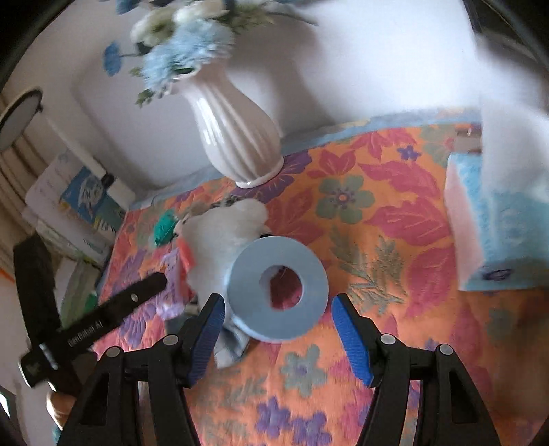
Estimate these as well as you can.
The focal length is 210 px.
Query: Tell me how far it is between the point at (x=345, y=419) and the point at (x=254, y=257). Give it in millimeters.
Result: About 122 millimeters
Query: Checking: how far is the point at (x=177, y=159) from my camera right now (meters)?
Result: About 0.41 meters
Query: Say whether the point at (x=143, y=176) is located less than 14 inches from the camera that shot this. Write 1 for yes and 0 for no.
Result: 0
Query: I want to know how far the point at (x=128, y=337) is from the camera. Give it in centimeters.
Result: About 22 centimeters
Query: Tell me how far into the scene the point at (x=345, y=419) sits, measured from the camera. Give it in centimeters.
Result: About 9 centimeters
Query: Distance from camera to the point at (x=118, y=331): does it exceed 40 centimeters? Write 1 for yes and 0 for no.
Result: 0
